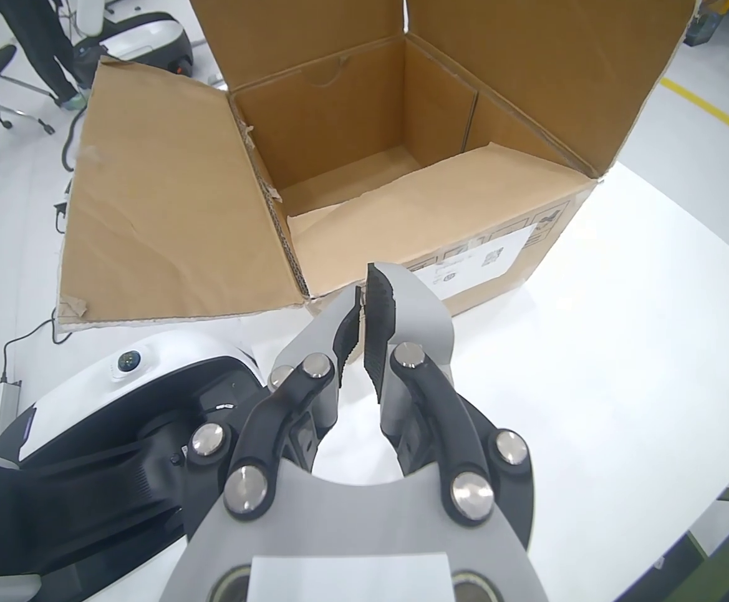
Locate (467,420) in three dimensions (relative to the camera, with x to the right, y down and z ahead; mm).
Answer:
(24, 29, 71)

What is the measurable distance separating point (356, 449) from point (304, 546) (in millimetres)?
262

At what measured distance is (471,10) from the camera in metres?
0.222

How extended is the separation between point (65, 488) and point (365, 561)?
775 mm

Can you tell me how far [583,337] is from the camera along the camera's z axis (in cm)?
31.6

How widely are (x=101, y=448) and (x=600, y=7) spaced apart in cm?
97.7

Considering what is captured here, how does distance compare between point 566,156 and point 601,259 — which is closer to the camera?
point 566,156

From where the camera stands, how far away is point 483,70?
0.244 m

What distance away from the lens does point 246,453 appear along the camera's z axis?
63mm

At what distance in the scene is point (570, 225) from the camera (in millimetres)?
377

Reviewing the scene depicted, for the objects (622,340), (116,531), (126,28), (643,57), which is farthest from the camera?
(126,28)

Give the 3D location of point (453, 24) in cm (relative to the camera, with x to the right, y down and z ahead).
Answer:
(7.9, -24.6, 24.6)

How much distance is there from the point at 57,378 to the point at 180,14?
2.785m

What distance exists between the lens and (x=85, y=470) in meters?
0.545

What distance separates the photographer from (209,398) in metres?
0.696

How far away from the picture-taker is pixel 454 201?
0.218 metres

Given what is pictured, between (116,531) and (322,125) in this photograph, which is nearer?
(322,125)

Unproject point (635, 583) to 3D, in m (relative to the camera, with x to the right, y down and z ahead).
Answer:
(0.230, 0.240, 0.226)

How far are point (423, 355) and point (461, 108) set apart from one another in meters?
0.307

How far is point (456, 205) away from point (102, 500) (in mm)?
785

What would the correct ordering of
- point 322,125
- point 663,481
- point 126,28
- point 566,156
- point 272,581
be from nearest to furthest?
point 272,581 < point 566,156 < point 663,481 < point 322,125 < point 126,28

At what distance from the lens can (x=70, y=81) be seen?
181.8 cm

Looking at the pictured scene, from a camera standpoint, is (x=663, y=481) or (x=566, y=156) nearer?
(x=566, y=156)
